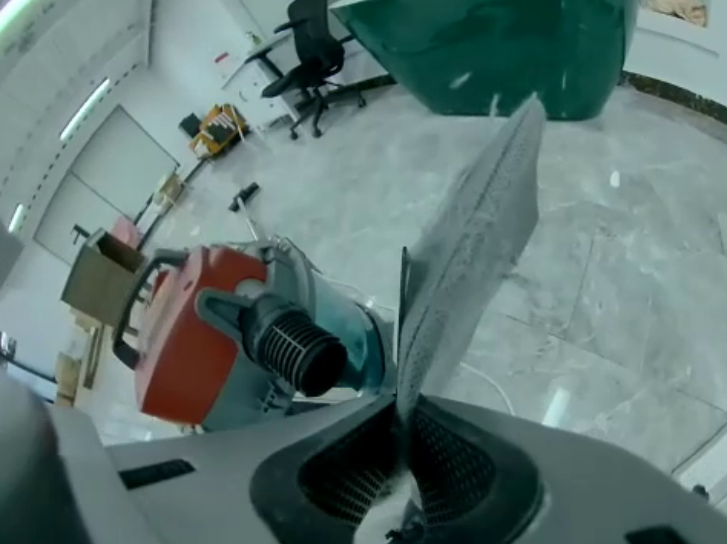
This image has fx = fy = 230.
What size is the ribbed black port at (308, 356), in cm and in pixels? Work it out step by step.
True size: about 6.7 cm
Edges: (268, 328), (340, 379)
Apparent size = sqrt((340 - 268)^2 + (379 - 328)^2) = 88 px
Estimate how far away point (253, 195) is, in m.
1.371
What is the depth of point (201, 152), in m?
3.198
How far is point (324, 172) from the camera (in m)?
1.094
